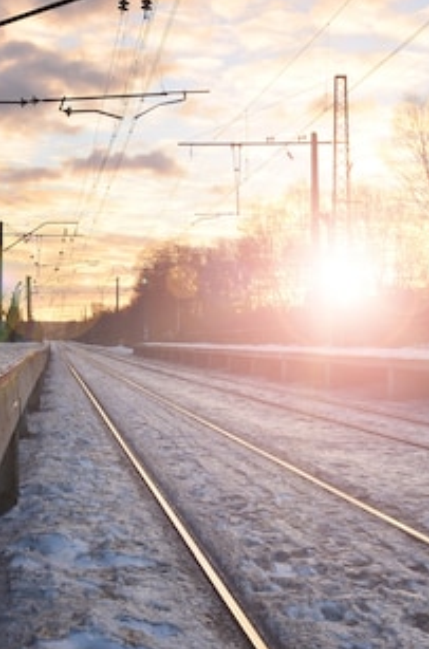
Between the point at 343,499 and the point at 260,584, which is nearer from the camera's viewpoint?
the point at 260,584

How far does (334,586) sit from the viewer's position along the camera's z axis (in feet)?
18.4

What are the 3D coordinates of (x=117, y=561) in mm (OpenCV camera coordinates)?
(-660, 1593, 6191)

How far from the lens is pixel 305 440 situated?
12.8m

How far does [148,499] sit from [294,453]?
3435mm

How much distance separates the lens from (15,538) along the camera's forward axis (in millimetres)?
6815

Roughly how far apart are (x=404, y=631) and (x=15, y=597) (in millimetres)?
2195

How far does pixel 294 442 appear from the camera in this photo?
12.6 metres

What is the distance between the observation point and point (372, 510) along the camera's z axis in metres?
7.80

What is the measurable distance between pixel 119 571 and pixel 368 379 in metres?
18.3

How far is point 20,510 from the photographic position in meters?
7.88

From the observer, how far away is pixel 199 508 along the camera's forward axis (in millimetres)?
8132

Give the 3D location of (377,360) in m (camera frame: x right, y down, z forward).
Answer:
(3.53, 0.77, 20.31)

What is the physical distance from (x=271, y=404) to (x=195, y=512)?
1135 centimetres

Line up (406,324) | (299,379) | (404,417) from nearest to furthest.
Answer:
(404,417)
(299,379)
(406,324)

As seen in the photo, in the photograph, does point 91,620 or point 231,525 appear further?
point 231,525

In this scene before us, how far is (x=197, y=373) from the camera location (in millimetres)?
36599

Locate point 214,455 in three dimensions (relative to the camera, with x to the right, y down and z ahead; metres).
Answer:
(-0.01, 1.63, 11.49)

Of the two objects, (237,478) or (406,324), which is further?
(406,324)

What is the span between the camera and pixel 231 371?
3686 centimetres

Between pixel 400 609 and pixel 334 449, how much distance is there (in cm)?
674

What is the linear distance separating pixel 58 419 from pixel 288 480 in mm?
7795

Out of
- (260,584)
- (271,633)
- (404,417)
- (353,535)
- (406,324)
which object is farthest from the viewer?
(406,324)
